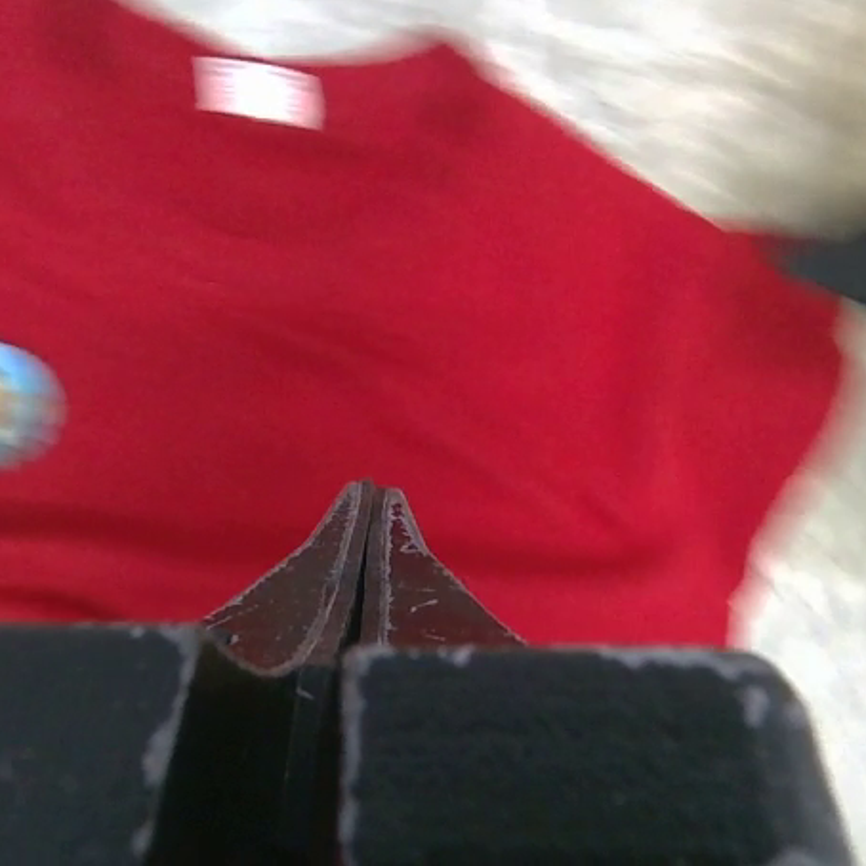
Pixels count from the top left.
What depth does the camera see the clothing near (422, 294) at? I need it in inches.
~12.4 inches.

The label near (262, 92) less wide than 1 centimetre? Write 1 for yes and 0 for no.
0

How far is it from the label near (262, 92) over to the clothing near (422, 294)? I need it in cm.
~10.1 centimetres.

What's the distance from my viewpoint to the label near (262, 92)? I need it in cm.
~28.4 centimetres.

